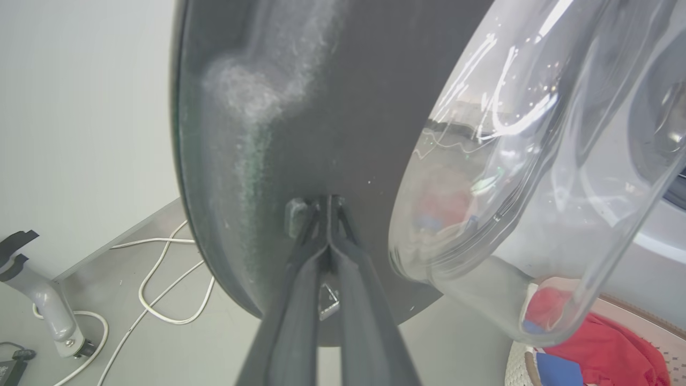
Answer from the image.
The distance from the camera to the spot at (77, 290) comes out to 66.8 cm.
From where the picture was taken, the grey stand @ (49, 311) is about 50.9 cm away.
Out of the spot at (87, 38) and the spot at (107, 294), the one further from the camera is the spot at (107, 294).
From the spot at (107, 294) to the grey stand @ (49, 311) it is 14.8 cm.
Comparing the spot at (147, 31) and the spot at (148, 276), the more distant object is the spot at (148, 276).
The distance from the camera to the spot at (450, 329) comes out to 55.2 cm.
